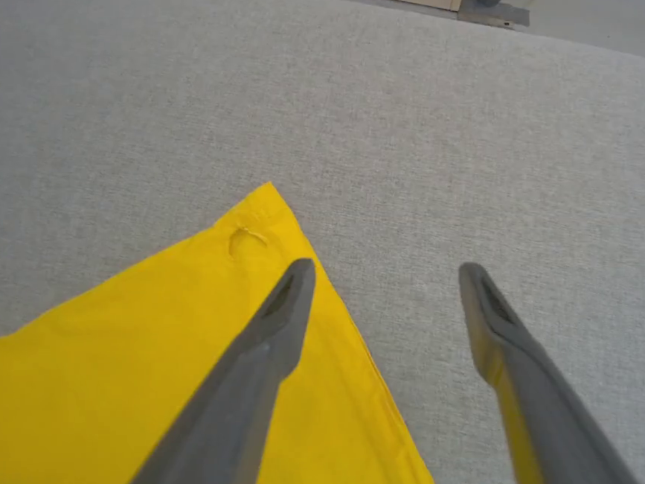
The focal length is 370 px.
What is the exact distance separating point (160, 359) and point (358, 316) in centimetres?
10.4

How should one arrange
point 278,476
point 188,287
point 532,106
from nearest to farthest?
point 278,476 → point 188,287 → point 532,106

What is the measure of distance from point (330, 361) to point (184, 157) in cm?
15.2

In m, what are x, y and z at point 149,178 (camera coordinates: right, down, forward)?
(-0.103, -0.038, 0.234)

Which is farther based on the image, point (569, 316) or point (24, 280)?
point (24, 280)

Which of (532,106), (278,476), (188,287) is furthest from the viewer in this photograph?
(532,106)

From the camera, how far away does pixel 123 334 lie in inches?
8.02

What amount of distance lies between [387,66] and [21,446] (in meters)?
0.31

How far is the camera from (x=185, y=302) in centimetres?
20.7

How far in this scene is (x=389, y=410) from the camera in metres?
0.18

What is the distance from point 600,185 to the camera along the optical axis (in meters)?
0.22

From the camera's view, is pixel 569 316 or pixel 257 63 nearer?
pixel 569 316

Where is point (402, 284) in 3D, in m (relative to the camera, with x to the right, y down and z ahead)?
(0.045, 0.024, 0.203)

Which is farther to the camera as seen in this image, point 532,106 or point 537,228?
point 532,106

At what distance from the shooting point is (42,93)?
0.862 feet

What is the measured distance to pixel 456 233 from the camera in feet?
0.69

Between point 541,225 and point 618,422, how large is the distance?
0.380 ft

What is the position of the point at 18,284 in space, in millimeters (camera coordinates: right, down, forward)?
(-167, 24, 220)

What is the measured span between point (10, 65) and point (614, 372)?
1.440 ft

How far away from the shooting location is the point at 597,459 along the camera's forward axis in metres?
0.05

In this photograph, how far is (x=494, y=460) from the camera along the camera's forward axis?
0.576 feet

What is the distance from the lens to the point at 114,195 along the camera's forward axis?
0.23 meters

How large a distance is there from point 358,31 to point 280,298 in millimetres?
255
